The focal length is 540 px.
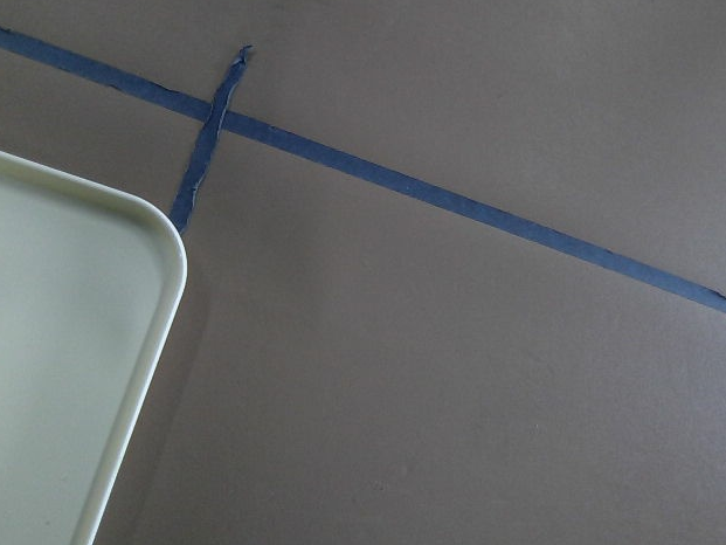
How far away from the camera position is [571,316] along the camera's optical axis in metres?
0.29

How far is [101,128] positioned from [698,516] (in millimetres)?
366

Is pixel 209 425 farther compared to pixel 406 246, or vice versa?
pixel 406 246

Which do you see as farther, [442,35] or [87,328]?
[442,35]

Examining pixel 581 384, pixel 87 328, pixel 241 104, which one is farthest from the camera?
pixel 581 384

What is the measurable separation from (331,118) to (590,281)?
163mm

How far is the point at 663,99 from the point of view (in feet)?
1.03

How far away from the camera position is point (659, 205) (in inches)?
12.11

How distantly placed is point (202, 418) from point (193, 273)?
0.220ft

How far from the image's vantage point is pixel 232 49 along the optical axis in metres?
0.27

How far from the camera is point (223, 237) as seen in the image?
0.849 feet

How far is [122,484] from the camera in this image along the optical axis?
0.24 m

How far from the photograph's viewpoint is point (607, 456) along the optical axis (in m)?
0.29

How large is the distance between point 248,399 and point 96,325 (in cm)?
7.5

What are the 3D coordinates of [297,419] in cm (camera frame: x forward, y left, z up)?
(25.7, 3.1, -7.0)

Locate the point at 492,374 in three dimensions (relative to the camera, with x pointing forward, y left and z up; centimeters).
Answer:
(27.9, -6.6, -5.2)

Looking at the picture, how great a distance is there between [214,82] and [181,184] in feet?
0.17

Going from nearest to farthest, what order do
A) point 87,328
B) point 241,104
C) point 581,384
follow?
point 87,328 → point 241,104 → point 581,384

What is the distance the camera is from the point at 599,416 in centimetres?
28.8

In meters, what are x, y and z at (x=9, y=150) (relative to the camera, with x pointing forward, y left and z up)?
(0.244, 0.159, 0.055)

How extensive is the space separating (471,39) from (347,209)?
11.8 centimetres

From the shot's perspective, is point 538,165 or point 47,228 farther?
point 538,165

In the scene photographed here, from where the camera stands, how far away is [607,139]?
1.001ft
